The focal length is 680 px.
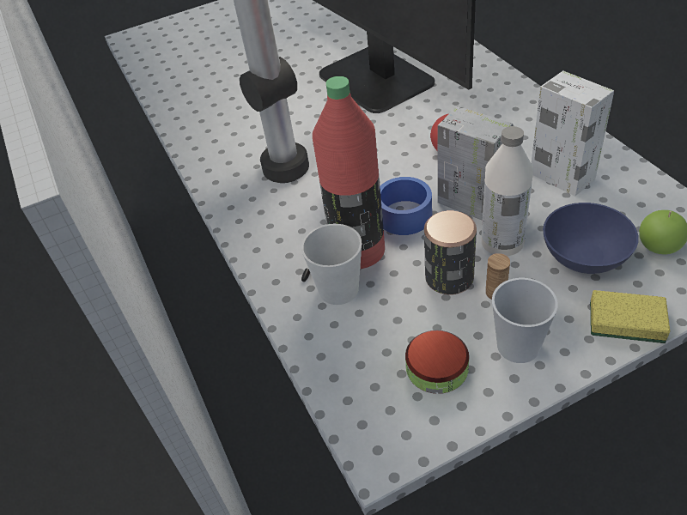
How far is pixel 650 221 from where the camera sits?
1003 millimetres

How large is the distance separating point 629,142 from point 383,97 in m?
1.150

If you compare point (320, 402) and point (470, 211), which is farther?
point (470, 211)

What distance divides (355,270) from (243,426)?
0.767 metres

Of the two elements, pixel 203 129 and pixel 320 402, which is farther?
pixel 203 129

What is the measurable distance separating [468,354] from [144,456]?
974mm

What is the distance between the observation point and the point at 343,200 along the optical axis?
0.969m

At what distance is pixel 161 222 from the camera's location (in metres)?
2.132

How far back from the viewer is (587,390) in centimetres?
89.5

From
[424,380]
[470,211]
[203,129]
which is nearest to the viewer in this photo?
[424,380]

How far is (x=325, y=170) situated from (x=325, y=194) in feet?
0.167

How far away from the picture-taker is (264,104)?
1.113m

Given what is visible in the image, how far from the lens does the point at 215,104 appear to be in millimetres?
1447

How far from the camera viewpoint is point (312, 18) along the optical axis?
167.2 cm

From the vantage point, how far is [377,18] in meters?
1.323

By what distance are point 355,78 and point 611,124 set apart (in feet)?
3.853

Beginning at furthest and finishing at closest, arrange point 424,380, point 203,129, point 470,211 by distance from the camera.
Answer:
point 203,129
point 470,211
point 424,380

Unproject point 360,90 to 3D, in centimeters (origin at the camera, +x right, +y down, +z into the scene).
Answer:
(3.5, -34.8, 140.8)

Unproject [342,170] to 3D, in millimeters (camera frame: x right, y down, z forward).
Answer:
(-2, -120, 929)

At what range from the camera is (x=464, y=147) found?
3.407 feet

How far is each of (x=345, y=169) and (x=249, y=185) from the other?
36.3cm

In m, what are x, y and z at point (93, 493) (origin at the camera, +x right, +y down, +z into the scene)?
(-0.561, 0.529, 1.517)

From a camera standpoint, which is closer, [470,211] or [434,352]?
[434,352]
